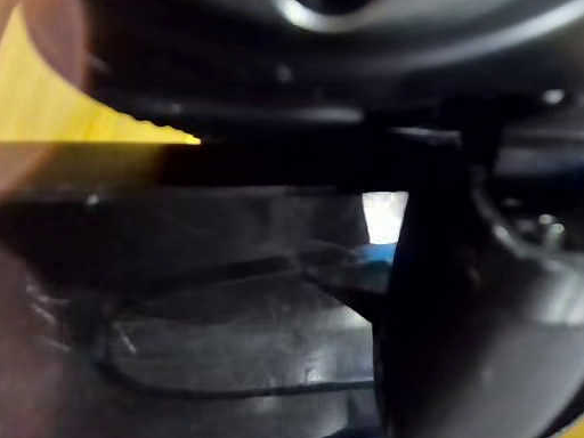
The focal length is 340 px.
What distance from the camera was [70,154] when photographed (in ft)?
0.263

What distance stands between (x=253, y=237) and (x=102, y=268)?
0.042 meters

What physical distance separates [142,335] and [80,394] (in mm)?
29

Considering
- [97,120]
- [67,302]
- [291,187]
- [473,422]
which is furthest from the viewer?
[97,120]

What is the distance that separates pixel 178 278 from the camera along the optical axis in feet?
0.344

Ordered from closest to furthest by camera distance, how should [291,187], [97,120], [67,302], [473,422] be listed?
[473,422], [291,187], [67,302], [97,120]

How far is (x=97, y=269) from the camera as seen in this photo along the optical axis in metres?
0.101

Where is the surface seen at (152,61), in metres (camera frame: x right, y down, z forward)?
(-0.018, -0.021, 0.047)

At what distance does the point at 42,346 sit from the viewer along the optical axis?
0.112 meters

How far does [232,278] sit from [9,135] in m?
0.134

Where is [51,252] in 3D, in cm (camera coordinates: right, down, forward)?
(-6.2, 0.9, 9.6)

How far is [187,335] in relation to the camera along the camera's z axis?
114mm

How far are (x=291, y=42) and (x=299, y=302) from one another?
79mm

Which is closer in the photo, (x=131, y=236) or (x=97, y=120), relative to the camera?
(x=131, y=236)

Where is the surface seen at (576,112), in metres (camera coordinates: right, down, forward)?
(0.043, -0.016, 0.046)

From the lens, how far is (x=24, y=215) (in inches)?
3.38

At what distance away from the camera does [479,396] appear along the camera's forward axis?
0.060 metres

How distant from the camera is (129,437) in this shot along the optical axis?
12.1cm

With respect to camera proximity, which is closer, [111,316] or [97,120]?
[111,316]

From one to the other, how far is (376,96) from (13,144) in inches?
4.09

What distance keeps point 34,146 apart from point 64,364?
67 millimetres

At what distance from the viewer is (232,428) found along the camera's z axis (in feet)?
0.394

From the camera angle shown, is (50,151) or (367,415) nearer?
(50,151)
